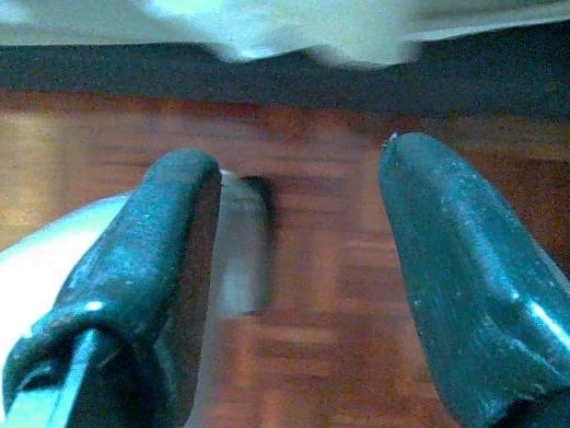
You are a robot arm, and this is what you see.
Does the gap between the lens and the spot at (430, 215) exceed 170mm? Answer: no
Range to the spot at (131, 216)? Tell me briefly. Answer: That's 66mm.
Work out how far the spot at (266, 419) is from the camera's viewpoint. Tell me briefly. Answer: About 735mm.
am i right that the spot at (475, 194) is further from camera than the spot at (305, 265) Answer: no
Looking at this photo, what's the depth of the spot at (445, 244)? Tell me briefly. Answer: The depth is 65mm.
distance from camera to the spot at (451, 334)? Tell me briefly. Answer: Somewhere near 64mm.
